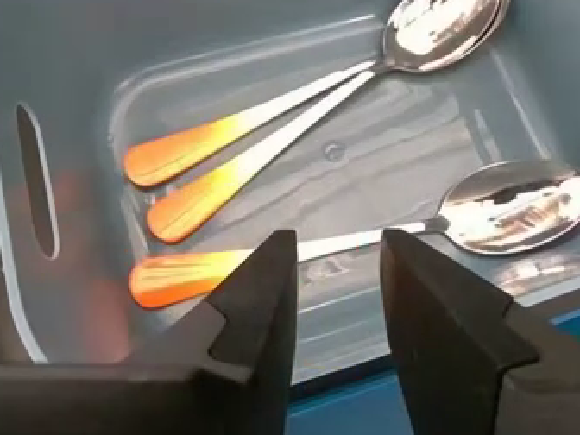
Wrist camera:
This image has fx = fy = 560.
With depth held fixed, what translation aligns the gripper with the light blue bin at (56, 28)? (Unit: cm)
left by 8.6 / up by 3.2
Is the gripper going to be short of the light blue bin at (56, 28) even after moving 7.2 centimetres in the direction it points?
yes
